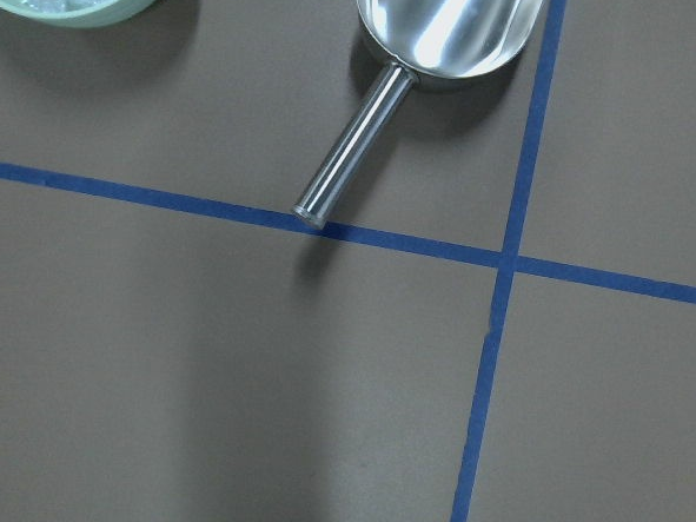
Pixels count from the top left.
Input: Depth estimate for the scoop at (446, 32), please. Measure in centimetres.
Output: ~30.1 cm.
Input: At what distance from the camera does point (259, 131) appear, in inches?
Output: ~13.0 in.
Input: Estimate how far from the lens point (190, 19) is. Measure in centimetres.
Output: ~33.1 cm.
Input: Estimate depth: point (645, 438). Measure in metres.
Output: ~0.321 m.
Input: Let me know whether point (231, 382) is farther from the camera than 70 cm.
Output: No.
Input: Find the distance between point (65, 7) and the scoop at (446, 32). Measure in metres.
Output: ~0.208 m.
